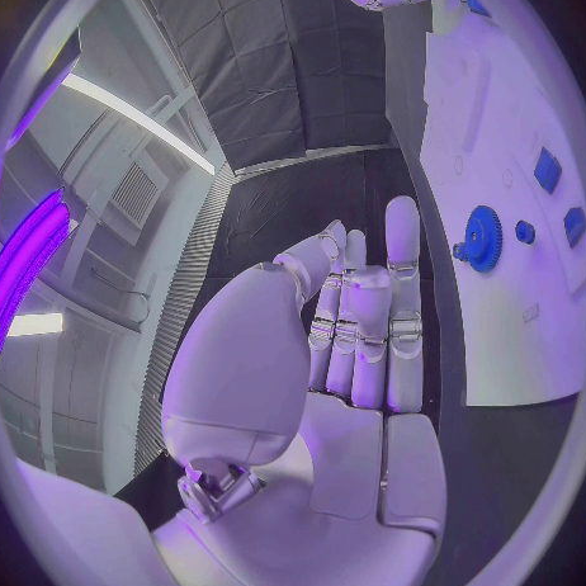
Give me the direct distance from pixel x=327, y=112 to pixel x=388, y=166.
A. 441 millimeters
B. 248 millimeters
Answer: A.
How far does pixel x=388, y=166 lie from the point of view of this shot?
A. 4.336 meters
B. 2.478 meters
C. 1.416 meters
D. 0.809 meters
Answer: D.
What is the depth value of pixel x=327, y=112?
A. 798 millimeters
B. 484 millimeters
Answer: A.
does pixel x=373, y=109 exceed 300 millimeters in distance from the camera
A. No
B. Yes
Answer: B.
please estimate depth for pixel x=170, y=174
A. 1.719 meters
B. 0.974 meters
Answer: A.
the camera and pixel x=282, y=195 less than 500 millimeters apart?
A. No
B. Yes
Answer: A.
